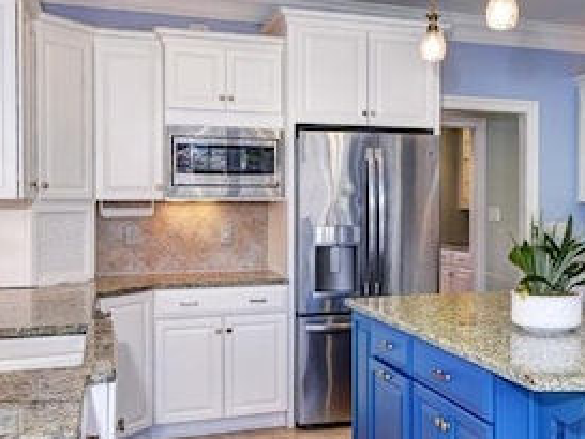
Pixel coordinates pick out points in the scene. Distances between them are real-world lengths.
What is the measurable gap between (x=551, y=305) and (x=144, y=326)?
2.54m

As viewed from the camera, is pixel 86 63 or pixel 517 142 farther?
pixel 517 142

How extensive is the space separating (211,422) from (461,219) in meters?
3.93

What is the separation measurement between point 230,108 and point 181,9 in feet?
2.74

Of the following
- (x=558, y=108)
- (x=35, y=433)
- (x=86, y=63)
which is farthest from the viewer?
(x=558, y=108)

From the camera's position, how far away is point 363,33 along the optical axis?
456 centimetres

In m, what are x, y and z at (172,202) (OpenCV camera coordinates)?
(-0.73, -0.10, 4.89)

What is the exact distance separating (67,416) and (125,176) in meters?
2.94

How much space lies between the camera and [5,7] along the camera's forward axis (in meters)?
3.57

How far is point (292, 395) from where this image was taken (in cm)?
451

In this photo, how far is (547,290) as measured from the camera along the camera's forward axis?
95.9 inches

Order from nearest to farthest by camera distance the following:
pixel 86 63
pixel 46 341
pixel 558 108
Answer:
pixel 46 341, pixel 86 63, pixel 558 108

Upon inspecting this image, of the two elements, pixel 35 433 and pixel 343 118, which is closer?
pixel 35 433

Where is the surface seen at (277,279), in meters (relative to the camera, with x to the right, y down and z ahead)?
(-0.07, 0.36, 4.55)

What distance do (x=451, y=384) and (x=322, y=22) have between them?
9.10 ft

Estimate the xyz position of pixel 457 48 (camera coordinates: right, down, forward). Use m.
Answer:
(1.19, -1.22, 5.29)

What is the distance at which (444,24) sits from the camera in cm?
465

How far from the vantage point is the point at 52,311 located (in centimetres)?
331

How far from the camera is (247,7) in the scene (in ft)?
16.3

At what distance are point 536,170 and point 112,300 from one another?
123 inches

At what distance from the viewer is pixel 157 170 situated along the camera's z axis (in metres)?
4.55

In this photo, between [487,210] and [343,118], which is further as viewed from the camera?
[487,210]

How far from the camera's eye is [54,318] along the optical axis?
3.13 m
